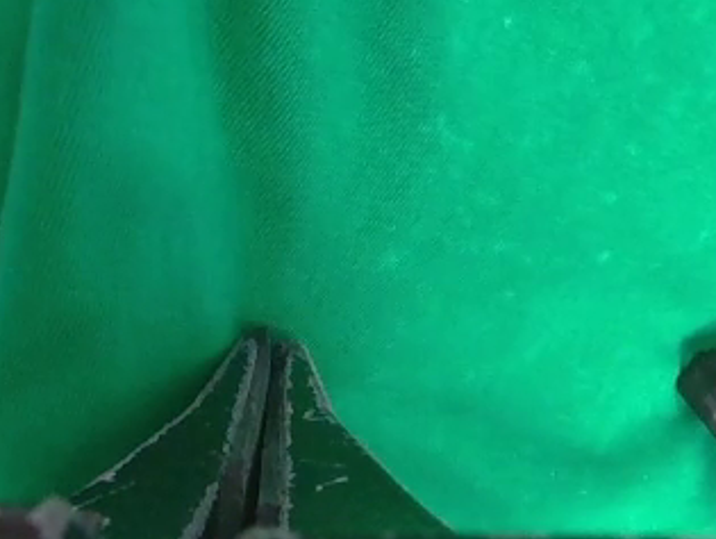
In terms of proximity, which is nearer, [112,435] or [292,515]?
[292,515]

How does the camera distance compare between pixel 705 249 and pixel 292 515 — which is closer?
pixel 292 515

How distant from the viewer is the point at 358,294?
154 mm

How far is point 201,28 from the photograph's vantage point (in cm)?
12.1

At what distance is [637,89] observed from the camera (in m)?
0.166

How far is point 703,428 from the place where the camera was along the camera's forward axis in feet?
0.746

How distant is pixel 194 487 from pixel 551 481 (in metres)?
0.138

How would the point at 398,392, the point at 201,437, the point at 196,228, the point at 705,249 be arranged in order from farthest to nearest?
the point at 705,249 → the point at 398,392 → the point at 196,228 → the point at 201,437

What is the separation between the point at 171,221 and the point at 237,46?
27 mm

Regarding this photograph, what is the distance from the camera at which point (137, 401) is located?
136 mm

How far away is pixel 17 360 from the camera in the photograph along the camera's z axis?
122 mm

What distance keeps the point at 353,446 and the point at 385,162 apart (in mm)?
59

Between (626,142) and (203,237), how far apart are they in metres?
0.084

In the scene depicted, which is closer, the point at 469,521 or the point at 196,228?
the point at 196,228

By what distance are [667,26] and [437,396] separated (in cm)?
8.1

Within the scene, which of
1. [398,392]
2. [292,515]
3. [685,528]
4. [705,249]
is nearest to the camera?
[292,515]

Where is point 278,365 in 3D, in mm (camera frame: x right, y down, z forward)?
(-12, 14, 131)

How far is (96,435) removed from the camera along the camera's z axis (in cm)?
13.4

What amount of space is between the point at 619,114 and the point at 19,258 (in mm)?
109

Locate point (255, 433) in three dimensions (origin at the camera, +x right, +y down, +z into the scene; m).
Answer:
(-0.012, 0.019, 0.104)

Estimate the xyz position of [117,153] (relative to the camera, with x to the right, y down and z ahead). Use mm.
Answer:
(-32, -16, 118)

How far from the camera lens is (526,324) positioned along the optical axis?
0.581 feet

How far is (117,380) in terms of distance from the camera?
132 millimetres
